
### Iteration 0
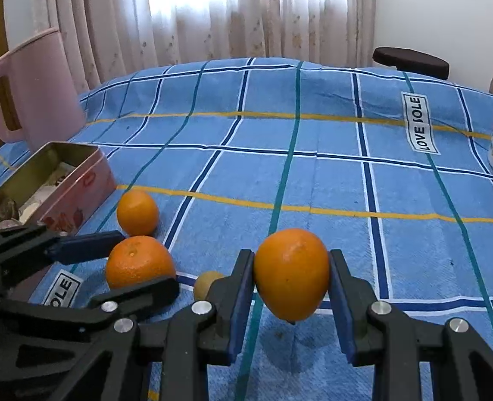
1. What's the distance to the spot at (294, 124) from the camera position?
It's 30.7cm away.

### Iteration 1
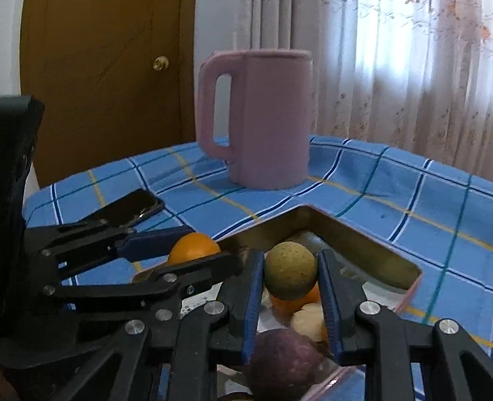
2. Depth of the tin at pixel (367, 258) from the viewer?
Maybe 23.0cm.
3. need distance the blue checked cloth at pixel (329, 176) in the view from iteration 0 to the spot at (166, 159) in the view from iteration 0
I get 17.5cm.
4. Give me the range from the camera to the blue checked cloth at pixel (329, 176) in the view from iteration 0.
22.8cm or so.
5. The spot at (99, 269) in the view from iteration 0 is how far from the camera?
That's 18.1cm.
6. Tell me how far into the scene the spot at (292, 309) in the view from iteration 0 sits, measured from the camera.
10.3cm from the camera.
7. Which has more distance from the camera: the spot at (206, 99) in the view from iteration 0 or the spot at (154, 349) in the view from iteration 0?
That would be the spot at (206, 99) in the view from iteration 0.
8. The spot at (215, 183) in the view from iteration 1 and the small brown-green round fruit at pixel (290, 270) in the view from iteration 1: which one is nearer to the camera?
I'd say the small brown-green round fruit at pixel (290, 270) in the view from iteration 1.
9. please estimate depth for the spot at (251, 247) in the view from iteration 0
I'd estimate 18.3cm.
